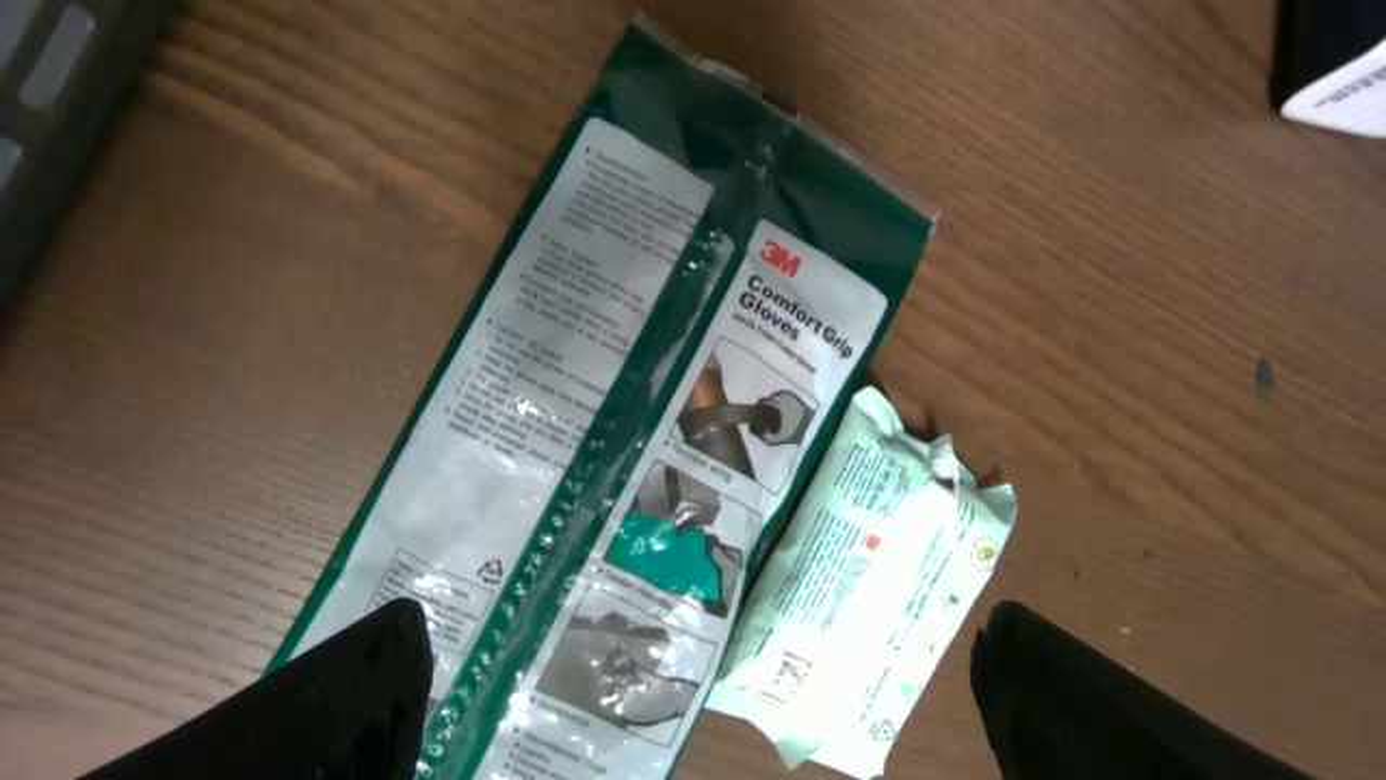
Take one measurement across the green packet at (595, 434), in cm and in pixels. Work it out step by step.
Actual size ~ 13.0 cm
Edge pixels: (447, 352), (773, 532)
Apparent size = sqrt((773 - 447)**2 + (532 - 352)**2) = 372 px
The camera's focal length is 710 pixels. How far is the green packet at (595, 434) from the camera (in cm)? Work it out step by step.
Depth = focal length * actual size / apparent size = 710 * 13.0 / 372 = 24.8 cm
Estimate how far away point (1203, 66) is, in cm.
32.2
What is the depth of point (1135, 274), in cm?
31.2
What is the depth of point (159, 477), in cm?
22.0
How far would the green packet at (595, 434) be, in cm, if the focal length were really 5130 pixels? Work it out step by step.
Depth = focal length * actual size / apparent size = 5130 * 13.0 / 372 = 179.3 cm
